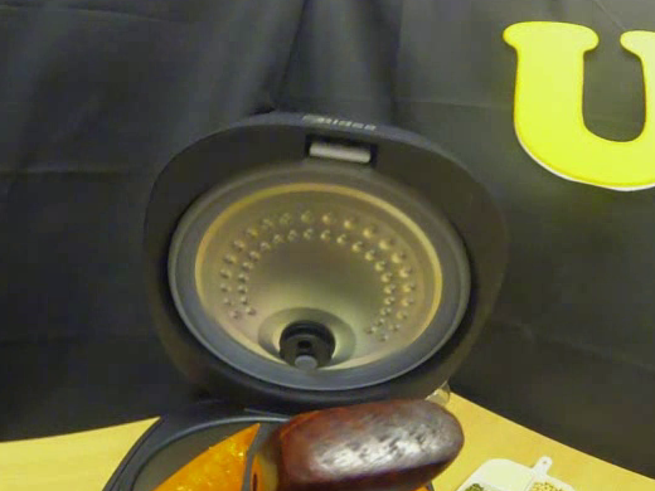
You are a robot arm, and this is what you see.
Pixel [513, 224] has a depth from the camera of 28.9 inches.
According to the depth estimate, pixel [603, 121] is 22.7 inches from the camera.
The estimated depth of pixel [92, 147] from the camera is 27.4 inches.
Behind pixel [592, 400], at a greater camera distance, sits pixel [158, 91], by 6.0 inches.
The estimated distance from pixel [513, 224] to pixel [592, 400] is 17.0 inches.
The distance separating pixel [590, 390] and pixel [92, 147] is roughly 44.5 inches.
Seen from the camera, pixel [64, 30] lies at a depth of 22.3 inches.
